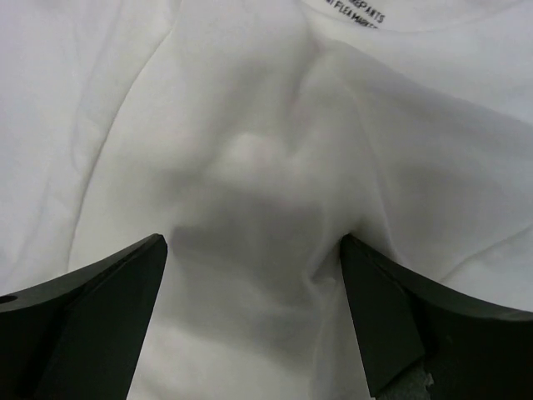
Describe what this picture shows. Two dark gripper fingers are positioned over a rumpled white garment with dark printed lettering near its neckline.
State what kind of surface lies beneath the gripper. Wrinkled white cloth
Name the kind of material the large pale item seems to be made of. Soft fabric
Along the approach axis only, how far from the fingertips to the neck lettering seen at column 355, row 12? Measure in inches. 1.8
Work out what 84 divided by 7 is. 84 divided by 7 is 12.
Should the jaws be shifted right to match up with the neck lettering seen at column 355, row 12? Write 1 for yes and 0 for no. 1
